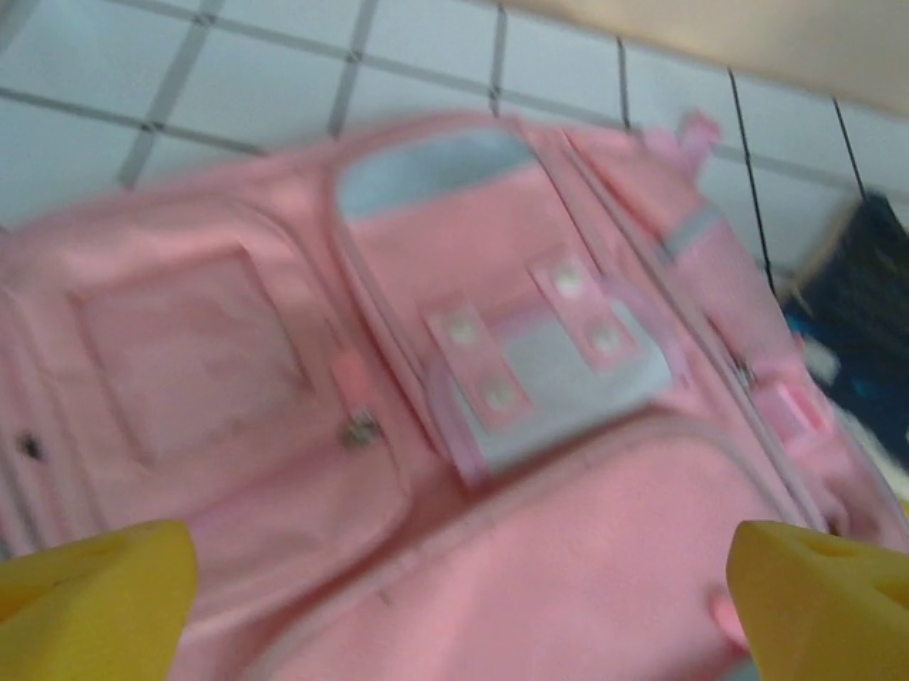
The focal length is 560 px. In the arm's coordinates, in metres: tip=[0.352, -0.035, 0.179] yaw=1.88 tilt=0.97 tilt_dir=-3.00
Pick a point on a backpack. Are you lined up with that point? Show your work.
Backpack: at (540, 355)
Going straight down, the gripper lands at: (380, 595)
Gap right in the image ≈ 0.065 m
Gap up in the image ≈ 0.100 m
Image right, in the arm's axes = (cos(yaw), sin(yaw)) = (cos(1.88), sin(1.88)) = (-0.304, 0.953)
Image up, in the arm's axes = (-sin(yaw), cos(yaw)) = (-0.953, -0.304)
Move = gap right · image right + gap up · image up = 0.065 · (-0.304, 0.953) + 0.100 · (-0.953, -0.304) = (-0.115, 0.032) m
New position = tip + move = (0.352, -0.035) + (-0.115, 0.032) = (0.237, -0.003) m
Length of the move = √((-0.115)² + 0.032²) = 0.119 m
Lined up (within 0.02 m)? 0.119 ≥ 0.02, so no
